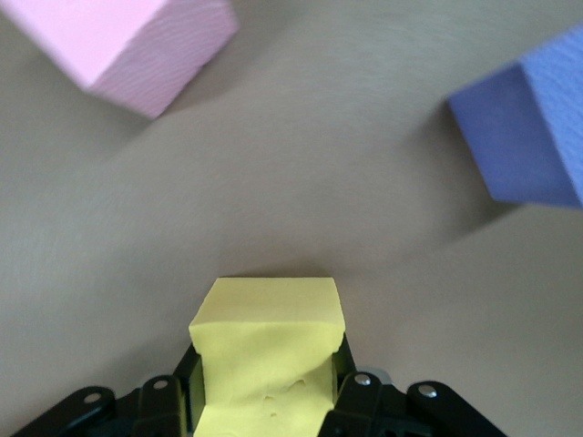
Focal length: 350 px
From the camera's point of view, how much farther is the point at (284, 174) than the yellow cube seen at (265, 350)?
approx. 1.9 in
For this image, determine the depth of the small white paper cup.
I can't tell, because I don't see any small white paper cup.
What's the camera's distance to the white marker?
I don't see any white marker in this image.
